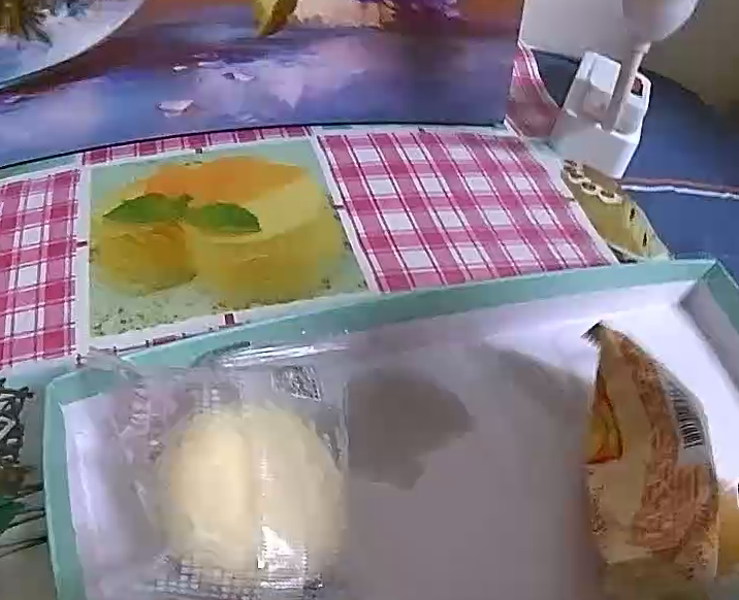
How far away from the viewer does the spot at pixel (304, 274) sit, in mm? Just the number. 263
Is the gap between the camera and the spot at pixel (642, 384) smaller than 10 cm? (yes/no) No
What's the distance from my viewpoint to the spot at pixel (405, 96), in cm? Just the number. 34.2
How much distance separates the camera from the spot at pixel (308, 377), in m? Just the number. 0.183
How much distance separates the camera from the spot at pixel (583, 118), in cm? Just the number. 34.5
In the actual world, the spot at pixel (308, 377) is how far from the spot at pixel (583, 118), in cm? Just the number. 25.2
